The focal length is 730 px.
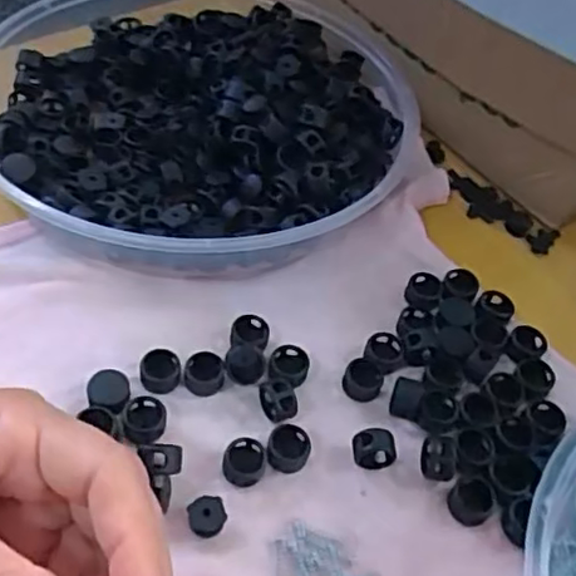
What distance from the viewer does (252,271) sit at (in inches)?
13.80

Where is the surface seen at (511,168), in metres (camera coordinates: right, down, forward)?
(0.122, -0.065, 0.399)

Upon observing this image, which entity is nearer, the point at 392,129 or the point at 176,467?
the point at 176,467

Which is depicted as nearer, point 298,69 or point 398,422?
point 398,422

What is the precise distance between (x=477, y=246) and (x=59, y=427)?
25.3 centimetres

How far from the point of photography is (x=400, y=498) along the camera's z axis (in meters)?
0.293

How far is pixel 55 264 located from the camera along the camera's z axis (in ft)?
1.112

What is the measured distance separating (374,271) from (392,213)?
0.122 feet

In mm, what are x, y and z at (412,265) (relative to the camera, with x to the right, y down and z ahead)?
(62, -11, 369)

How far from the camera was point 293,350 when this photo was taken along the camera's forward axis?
32.3 centimetres

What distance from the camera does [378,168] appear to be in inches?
14.29

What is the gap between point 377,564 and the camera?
27.5cm

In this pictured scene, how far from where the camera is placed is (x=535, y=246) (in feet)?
1.292

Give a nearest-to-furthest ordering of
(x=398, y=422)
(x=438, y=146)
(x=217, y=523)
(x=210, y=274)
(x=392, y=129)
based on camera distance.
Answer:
1. (x=217, y=523)
2. (x=398, y=422)
3. (x=210, y=274)
4. (x=392, y=129)
5. (x=438, y=146)

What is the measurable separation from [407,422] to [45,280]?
17.4 cm

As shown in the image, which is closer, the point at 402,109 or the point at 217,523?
the point at 217,523

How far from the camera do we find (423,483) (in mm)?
298

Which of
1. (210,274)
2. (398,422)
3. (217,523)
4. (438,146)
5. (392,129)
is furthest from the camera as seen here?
(438,146)

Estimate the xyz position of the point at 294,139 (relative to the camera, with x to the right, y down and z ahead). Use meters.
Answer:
(0.003, -0.073, 0.355)

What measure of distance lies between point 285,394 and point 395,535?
0.068 meters

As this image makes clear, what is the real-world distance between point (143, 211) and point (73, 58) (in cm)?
13.6

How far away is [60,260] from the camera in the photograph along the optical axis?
340 mm

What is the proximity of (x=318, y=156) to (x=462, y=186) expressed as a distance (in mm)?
106
